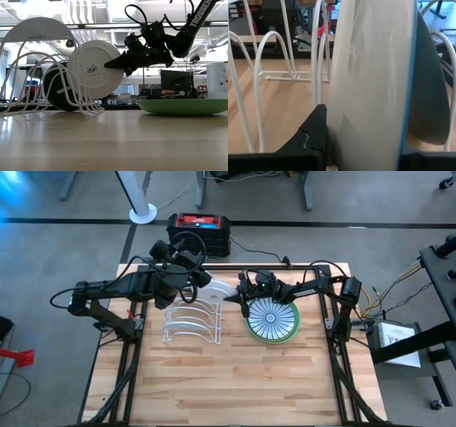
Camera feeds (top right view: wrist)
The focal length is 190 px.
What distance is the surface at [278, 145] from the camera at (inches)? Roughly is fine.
I'd say 10in.
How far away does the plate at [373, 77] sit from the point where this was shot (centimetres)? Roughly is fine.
I'd say 6cm.
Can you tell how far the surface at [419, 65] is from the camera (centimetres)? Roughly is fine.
Looks like 17cm.
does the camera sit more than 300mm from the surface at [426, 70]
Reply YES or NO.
NO
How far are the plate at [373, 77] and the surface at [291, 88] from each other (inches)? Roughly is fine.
That's roughly 13in.
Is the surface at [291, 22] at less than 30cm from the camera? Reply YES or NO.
NO
